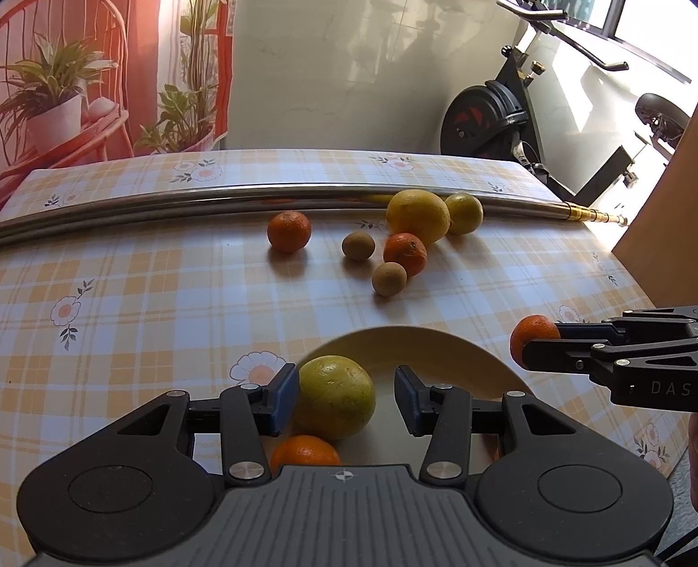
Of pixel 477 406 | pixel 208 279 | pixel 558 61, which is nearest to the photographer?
pixel 477 406

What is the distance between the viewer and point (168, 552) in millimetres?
34

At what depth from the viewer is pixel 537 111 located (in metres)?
1.106

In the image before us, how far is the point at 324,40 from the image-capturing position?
3.514 feet

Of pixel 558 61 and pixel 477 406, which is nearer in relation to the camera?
pixel 477 406

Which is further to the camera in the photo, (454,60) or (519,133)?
(454,60)

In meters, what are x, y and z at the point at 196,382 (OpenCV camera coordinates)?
(-0.098, 0.063, 0.193)

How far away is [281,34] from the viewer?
999 mm

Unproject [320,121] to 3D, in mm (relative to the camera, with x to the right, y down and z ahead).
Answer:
(-124, -709, 1336)

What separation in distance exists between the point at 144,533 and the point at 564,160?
1468 millimetres

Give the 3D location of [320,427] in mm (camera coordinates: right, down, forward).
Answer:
(-14, 74, 161)

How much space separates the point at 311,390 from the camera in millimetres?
163

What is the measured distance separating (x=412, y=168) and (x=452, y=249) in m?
0.182

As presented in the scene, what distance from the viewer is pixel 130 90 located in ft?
1.856

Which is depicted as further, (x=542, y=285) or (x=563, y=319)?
(x=542, y=285)

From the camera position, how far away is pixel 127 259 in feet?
0.817

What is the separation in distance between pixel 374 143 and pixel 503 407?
5.172ft

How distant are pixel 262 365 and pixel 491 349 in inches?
7.16

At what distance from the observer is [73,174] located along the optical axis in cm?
32.9

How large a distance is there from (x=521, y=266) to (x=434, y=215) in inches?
5.23

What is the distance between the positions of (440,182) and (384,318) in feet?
0.893

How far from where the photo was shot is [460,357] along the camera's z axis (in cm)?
22.2

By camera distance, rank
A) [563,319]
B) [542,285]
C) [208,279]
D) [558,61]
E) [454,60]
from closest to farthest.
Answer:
[208,279]
[563,319]
[542,285]
[558,61]
[454,60]
